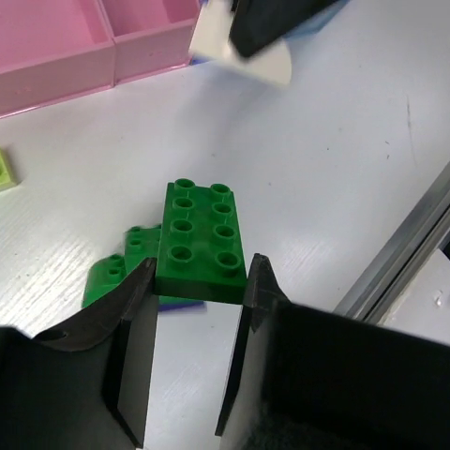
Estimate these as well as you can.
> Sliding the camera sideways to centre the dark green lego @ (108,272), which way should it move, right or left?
Left.
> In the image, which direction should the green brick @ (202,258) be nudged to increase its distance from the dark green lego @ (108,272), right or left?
Right.
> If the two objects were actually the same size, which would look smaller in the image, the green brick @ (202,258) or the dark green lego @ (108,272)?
The dark green lego.
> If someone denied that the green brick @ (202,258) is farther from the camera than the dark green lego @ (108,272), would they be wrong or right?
Right.
